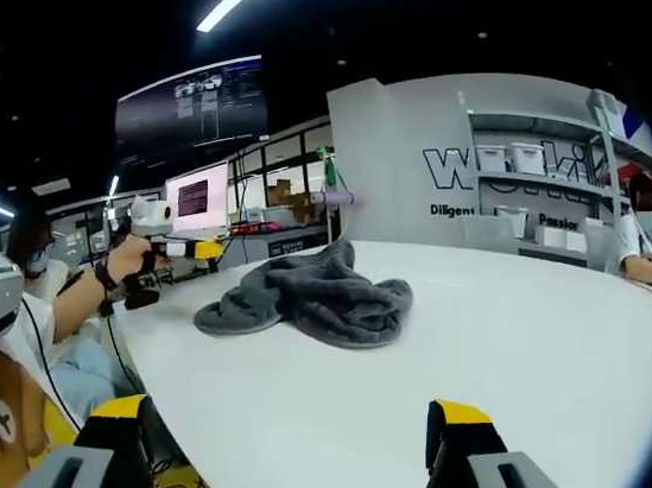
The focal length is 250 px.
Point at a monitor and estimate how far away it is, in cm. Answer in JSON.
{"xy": [211, 103], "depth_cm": 65.6}
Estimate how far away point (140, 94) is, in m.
0.63
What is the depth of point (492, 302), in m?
0.38
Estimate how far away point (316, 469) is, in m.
0.15
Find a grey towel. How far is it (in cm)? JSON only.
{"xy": [315, 291], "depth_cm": 36.9}
